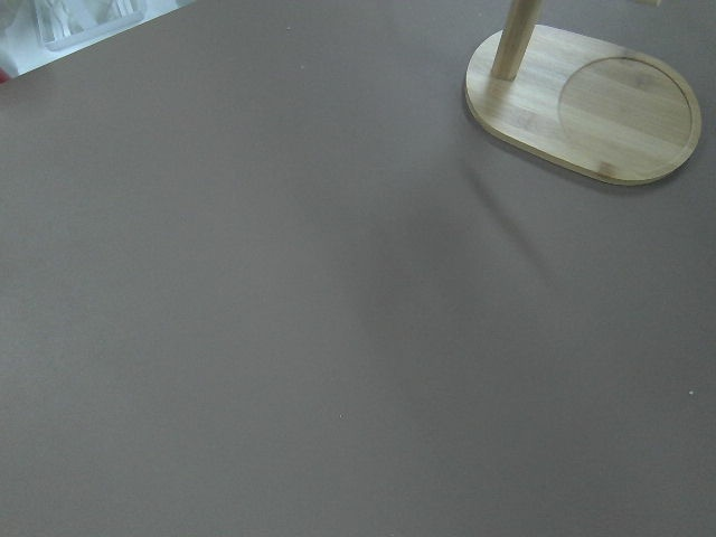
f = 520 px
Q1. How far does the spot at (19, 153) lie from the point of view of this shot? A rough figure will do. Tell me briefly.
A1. 51 cm or so.

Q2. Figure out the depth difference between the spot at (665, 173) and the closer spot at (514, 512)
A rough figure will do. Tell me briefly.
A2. Approximately 6 cm.

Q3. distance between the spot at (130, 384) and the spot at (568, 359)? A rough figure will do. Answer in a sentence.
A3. My estimate is 37 cm.

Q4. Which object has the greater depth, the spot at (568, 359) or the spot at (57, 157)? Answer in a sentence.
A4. It would be the spot at (57, 157).

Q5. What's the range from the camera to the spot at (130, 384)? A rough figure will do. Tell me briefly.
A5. Maybe 44 cm.

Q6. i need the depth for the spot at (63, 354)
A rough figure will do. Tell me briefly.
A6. Around 45 cm.

